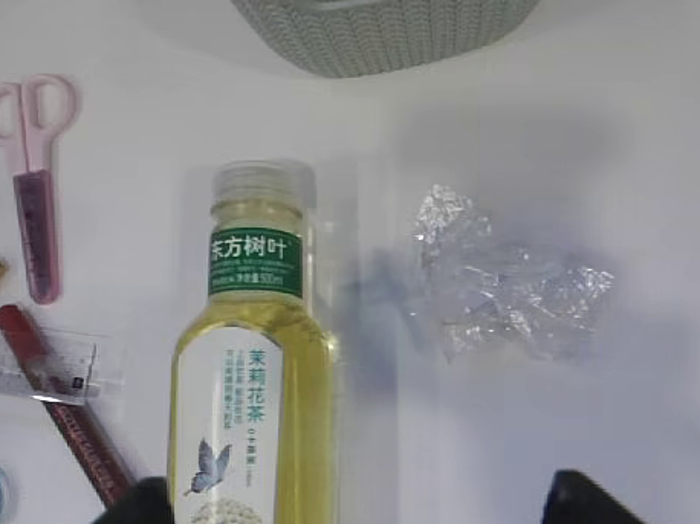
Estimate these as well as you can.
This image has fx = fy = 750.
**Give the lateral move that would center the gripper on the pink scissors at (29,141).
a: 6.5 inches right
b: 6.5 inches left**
b

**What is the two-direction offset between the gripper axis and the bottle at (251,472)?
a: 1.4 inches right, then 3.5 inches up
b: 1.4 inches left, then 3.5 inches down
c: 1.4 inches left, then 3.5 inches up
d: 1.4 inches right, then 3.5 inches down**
b

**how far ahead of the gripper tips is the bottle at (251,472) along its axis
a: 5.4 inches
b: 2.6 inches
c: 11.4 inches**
a

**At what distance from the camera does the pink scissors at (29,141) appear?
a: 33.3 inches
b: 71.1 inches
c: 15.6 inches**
c

